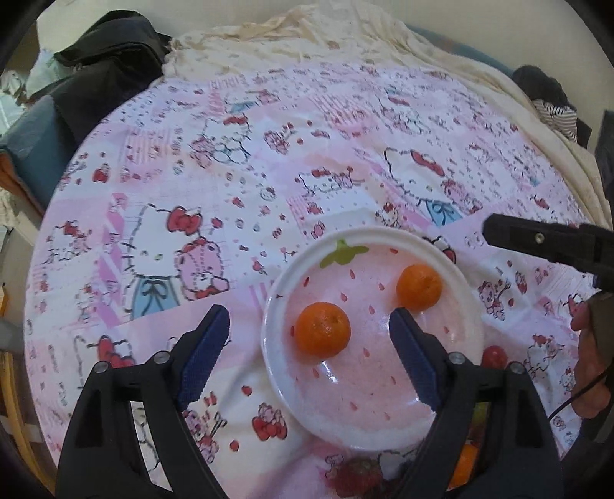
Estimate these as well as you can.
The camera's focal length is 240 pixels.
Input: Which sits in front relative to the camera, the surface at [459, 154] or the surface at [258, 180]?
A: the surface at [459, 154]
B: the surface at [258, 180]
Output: B
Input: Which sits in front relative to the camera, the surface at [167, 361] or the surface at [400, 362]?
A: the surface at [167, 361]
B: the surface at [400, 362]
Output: A
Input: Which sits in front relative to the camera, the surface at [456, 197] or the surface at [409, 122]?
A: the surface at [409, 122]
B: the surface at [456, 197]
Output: B
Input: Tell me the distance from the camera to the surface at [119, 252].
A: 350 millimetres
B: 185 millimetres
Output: B
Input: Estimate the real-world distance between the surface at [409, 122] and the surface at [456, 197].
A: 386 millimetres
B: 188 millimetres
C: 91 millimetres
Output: B
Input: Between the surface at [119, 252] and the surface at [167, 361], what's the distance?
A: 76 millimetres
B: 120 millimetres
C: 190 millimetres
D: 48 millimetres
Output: C
